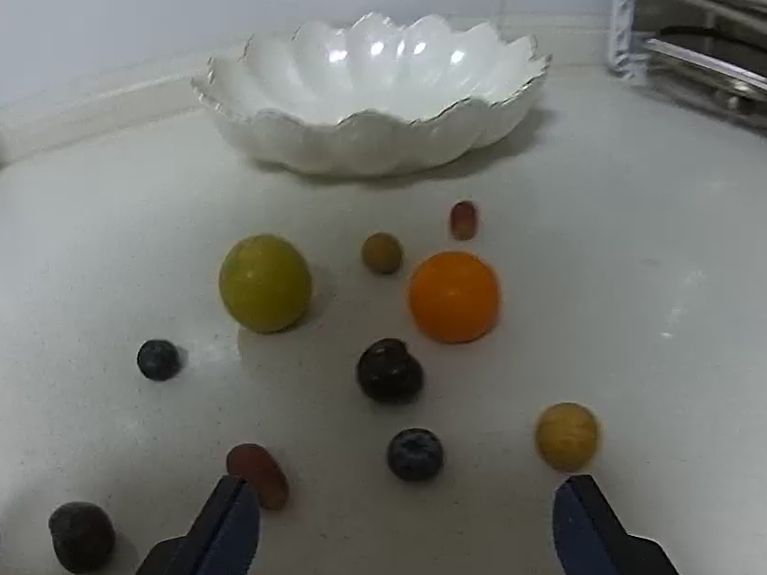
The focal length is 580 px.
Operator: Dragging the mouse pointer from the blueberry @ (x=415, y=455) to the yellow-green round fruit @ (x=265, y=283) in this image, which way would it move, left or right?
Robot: left
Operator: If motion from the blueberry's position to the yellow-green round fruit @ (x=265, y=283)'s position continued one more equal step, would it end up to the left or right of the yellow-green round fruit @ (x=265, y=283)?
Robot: left
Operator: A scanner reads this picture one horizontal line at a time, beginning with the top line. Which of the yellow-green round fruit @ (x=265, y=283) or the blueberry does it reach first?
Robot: the yellow-green round fruit
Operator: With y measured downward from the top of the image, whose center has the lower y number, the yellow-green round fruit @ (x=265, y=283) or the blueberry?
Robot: the yellow-green round fruit
